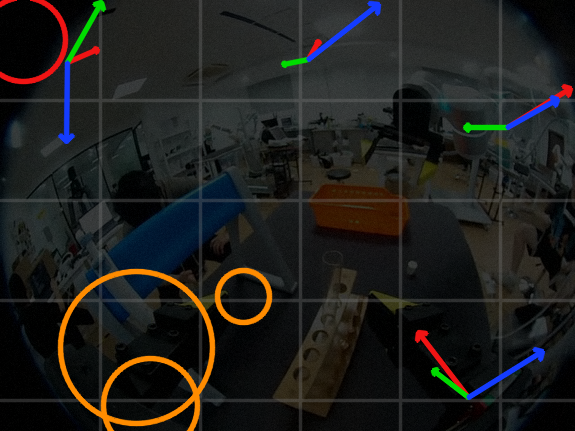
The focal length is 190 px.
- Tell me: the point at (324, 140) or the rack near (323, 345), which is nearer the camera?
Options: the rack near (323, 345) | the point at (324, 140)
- the rack near (323, 345)
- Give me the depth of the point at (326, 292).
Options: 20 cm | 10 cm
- 20 cm
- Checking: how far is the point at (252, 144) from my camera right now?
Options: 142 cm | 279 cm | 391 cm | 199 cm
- 279 cm
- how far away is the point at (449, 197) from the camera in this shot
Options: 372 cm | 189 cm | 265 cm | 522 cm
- 189 cm
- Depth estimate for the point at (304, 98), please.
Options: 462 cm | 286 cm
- 462 cm
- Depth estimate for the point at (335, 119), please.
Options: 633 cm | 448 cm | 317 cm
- 448 cm
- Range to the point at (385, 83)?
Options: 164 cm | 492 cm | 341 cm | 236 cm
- 341 cm
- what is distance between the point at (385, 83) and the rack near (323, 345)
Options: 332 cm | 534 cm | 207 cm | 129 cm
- 534 cm
